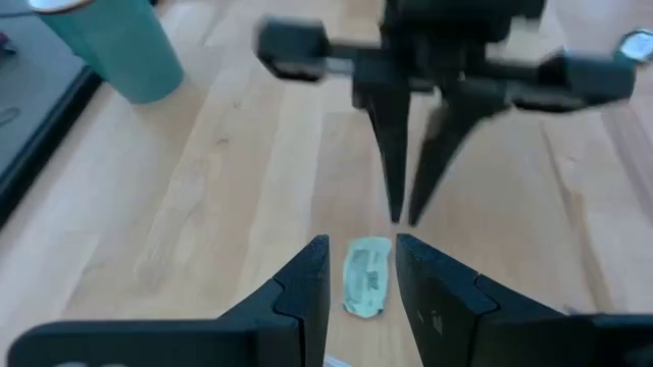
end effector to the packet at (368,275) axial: 3.7 in
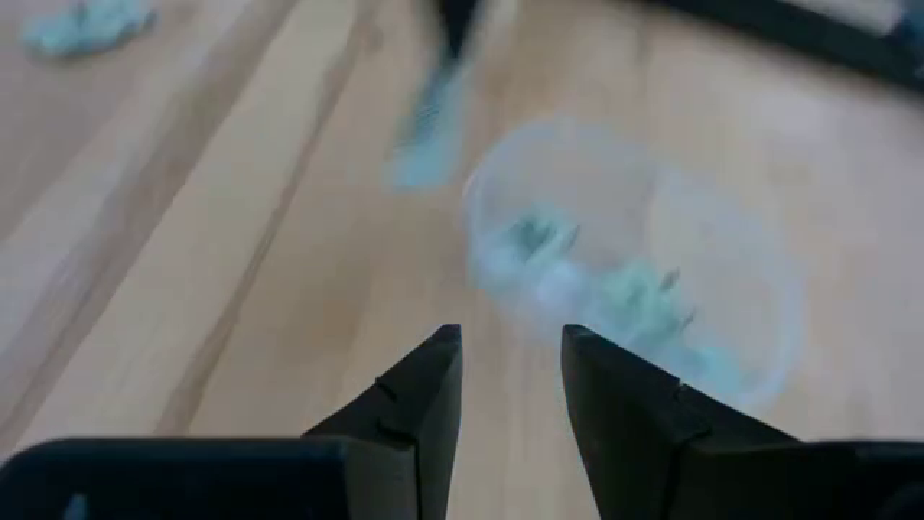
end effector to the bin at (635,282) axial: 5.1 in
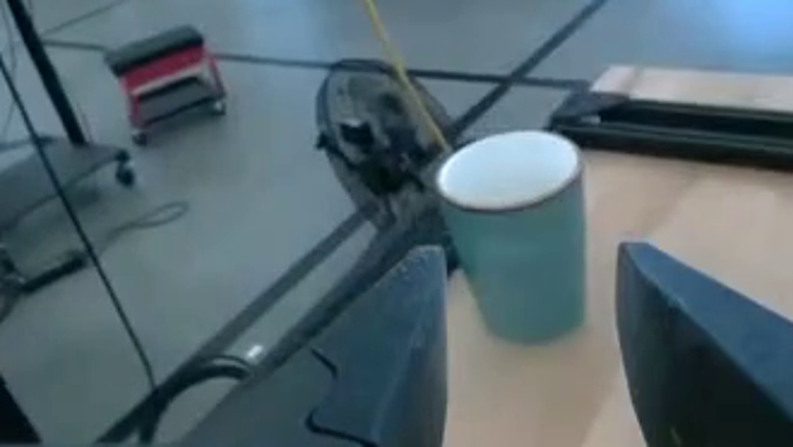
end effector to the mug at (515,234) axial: 12.5 in
